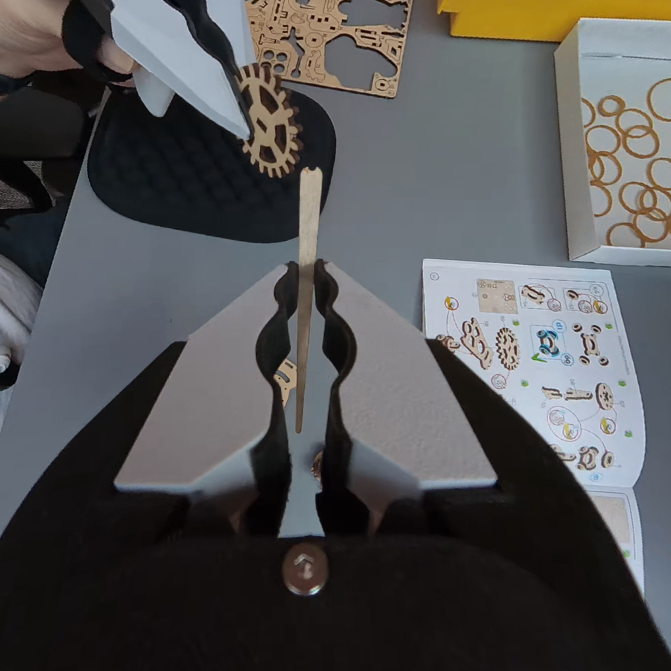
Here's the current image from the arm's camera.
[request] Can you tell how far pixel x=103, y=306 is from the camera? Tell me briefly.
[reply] The camera is separated from pixel x=103, y=306 by 277 millimeters.
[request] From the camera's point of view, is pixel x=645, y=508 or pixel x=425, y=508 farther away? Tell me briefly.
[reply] Between pixel x=645, y=508 and pixel x=425, y=508, the one that lies farther from the camera is pixel x=645, y=508.
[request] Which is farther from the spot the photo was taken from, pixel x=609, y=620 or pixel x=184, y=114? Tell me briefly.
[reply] Comparing how far pixel x=609, y=620 and pixel x=184, y=114 are from the camera, the farther is pixel x=184, y=114.
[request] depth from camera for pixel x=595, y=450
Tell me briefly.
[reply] From where the picture was taken, pixel x=595, y=450 is about 274 millimeters away.
